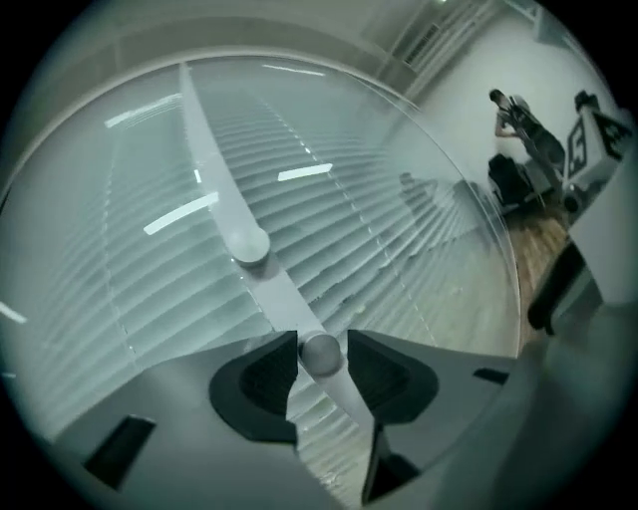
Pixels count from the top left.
Give me the range from the camera to the frame bar near column 212, row 185. (Unit: millimeters) Leave out the unit.

121

Range to point column 339, row 297 (millimeters)? Leave out the unit.

164

Does point column 374, row 269 or point column 224, row 167 sit farther from the camera?

point column 374, row 269

Between point column 327, row 221 and point column 196, row 232, what's closest to the camera?

point column 196, row 232

How far is point column 199, row 329 from where the picture was taken (millimeters)? Leave out the unit.

108

Point column 338, row 267: less than 97mm from camera?

no

Using depth, how far is the frame bar near column 212, row 185 from point column 196, row 232 (millimeters)? Leave out the unit.

53

